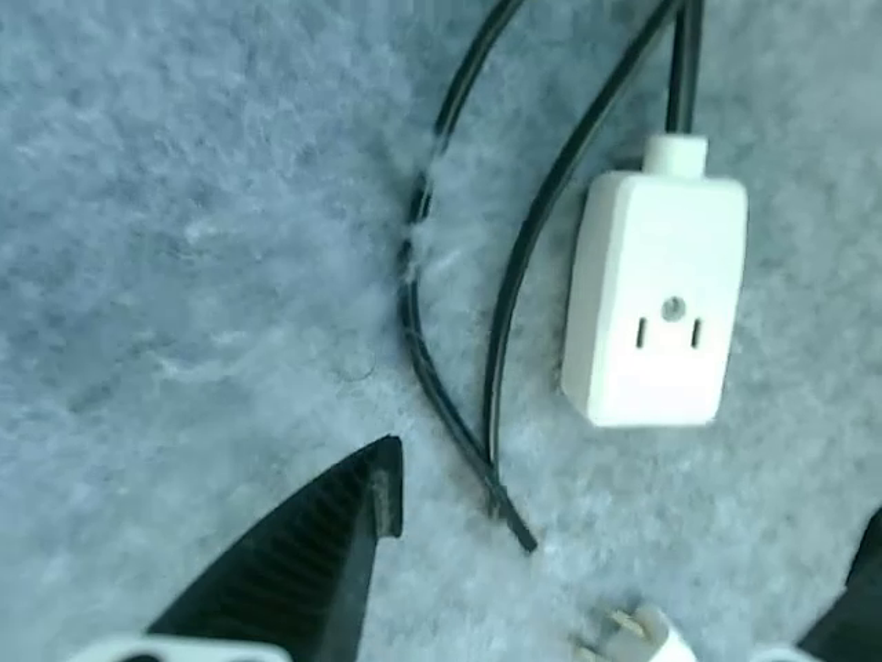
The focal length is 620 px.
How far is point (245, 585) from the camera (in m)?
0.084
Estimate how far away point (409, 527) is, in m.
0.144
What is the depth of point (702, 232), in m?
0.114
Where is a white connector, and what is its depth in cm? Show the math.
Location: (663, 235)
Endpoints: (639, 426), (673, 135)
Span in pixels = √((673 − 639)² + (426 − 135)²) = 293 px
True span ≈ 5.5 cm
Distance = focal length × true span ÷ span in pixels = 620 × 5.5 ÷ 293 = 11.6 cm
